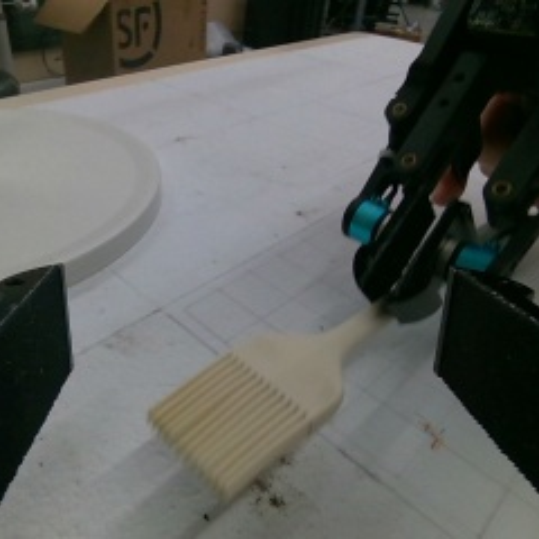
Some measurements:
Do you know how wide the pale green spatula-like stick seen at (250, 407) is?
2.8 cm
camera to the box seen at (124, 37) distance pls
174.1 cm
